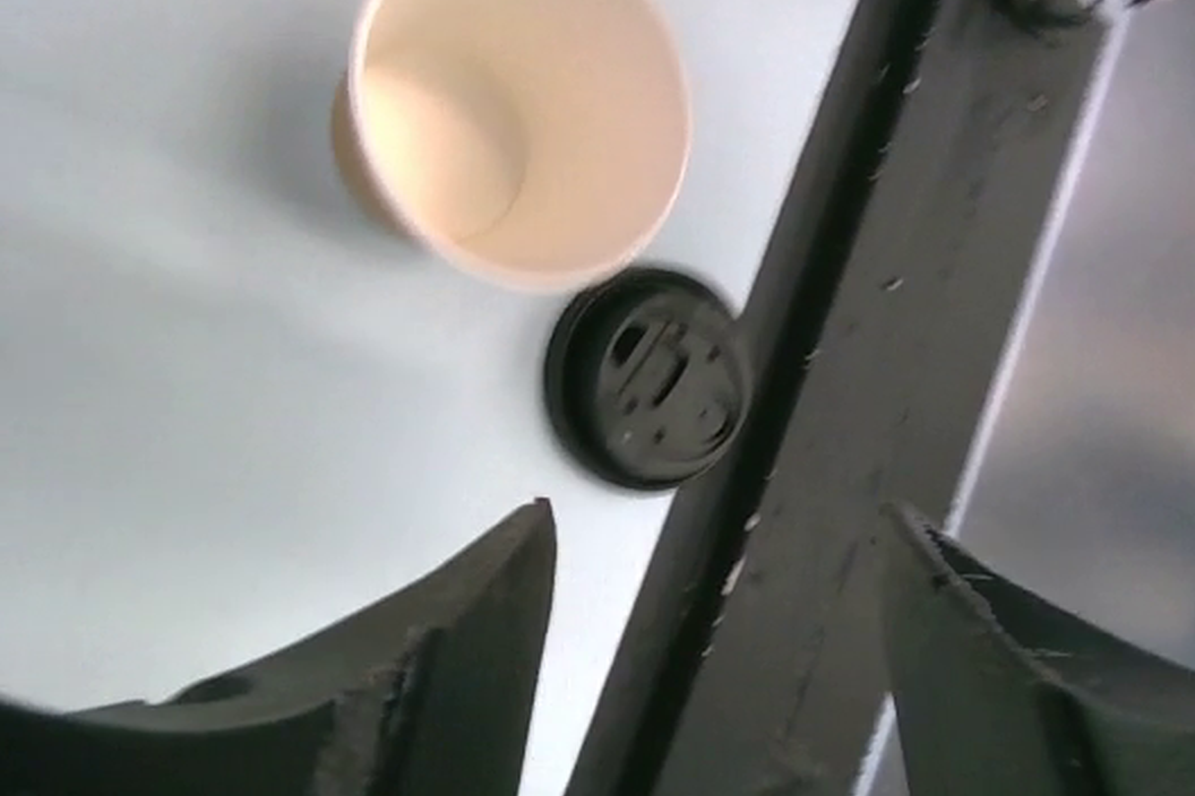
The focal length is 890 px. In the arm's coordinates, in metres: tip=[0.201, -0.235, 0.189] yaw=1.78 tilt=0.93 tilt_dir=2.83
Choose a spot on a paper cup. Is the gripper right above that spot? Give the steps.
Paper cup: at (512, 111)
Spot straight below the gripper: (423, 425)
Offset right in the picture ≈ 0.033 m
Offset up in the picture ≈ 0.107 m
Picture right, in the arm's axes = (cos(yaw), sin(yaw)) = (cos(1.78), sin(1.78)) = (-0.208, 0.978)
Picture up, in the arm's axes = (-sin(yaw), cos(yaw)) = (-0.978, -0.208)
Move = offset right × picture right + offset up × picture up = 0.033 × (-0.208, 0.978) + 0.107 × (-0.978, -0.208) = (-0.112, 0.010) m
Goal = tip + move = (0.201, -0.235) + (-0.112, 0.010) = (0.089, -0.225) m
Distance to move = √((-0.112)² + 0.010²) = 0.112 m
Lined up (within 0.02 m)? 0.112 ≥ 0.02, so no
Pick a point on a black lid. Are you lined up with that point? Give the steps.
Black lid: at (648, 371)
Spot straight below the gripper: (423, 425)
Offset right in the picture ≈ 0.079 m
Offset up in the picture ≈ 0.016 m
Picture right, in the arm's axes = (cos(yaw), sin(yaw)) = (cos(1.78), sin(1.78)) = (-0.208, 0.978)
Picture up, in the arm's axes = (-sin(yaw), cos(yaw)) = (-0.978, -0.208)
Move = offset right × picture right + offset up × picture up = 0.079 × (-0.208, 0.978) + 0.016 × (-0.978, -0.208) = (-0.032, 0.074) m
Goal = tip + move = (0.201, -0.235) + (-0.032, 0.074) = (0.169, -0.161) m
Distance to move = √((-0.032)² + 0.074²) = 0.081 m
Lined up (within 0.02 m)? 0.081 ≥ 0.02, so no
